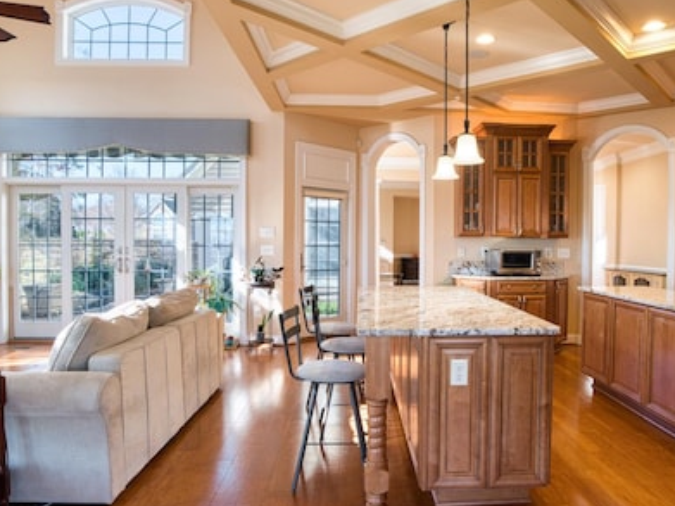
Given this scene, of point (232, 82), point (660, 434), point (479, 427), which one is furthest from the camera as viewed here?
point (232, 82)

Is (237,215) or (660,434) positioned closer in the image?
(660,434)

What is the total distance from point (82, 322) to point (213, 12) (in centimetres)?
220

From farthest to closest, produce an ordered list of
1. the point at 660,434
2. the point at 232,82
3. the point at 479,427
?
the point at 232,82
the point at 660,434
the point at 479,427

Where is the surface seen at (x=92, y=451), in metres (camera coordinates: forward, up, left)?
(2.47, -0.93, 1.14)

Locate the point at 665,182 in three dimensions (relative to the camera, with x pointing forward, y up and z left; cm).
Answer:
(656, 101, -468)

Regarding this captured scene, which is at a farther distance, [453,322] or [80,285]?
[80,285]

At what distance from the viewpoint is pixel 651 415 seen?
3.26 meters

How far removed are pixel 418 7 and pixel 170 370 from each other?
9.33ft

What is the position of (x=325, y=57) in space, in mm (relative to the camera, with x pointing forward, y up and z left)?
(4170, 1640, 81)

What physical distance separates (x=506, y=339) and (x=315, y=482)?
1290mm

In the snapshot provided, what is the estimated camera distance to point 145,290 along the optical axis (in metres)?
6.52

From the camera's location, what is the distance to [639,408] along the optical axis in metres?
3.40

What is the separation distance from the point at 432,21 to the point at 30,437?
3314 mm

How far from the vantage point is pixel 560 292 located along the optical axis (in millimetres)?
5449

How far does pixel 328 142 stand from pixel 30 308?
4338 mm

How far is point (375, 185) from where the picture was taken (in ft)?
22.3

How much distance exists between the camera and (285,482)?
105 inches

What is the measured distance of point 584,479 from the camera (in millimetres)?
2571

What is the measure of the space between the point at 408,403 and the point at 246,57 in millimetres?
3253

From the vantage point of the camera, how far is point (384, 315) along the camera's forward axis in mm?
2644

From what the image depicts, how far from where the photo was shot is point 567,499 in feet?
7.78

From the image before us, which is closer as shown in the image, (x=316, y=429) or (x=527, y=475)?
(x=527, y=475)
